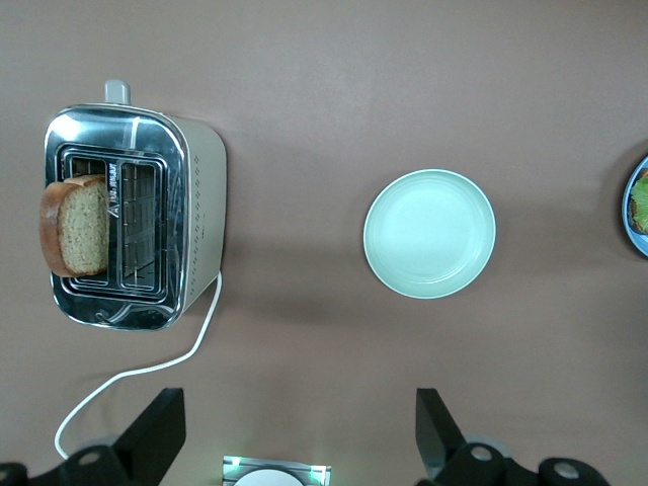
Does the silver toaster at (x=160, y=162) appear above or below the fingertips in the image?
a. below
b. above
b
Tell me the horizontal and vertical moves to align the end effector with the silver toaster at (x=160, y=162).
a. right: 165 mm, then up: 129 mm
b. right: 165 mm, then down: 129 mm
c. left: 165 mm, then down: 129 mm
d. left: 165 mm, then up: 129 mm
d
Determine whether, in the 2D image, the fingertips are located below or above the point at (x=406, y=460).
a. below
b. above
b
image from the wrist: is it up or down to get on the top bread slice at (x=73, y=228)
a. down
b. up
b
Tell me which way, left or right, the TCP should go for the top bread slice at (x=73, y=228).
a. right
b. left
b
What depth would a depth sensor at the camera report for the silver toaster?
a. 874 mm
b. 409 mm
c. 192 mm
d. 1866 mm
b
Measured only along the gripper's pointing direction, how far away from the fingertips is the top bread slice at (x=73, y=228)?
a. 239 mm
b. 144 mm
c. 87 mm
a
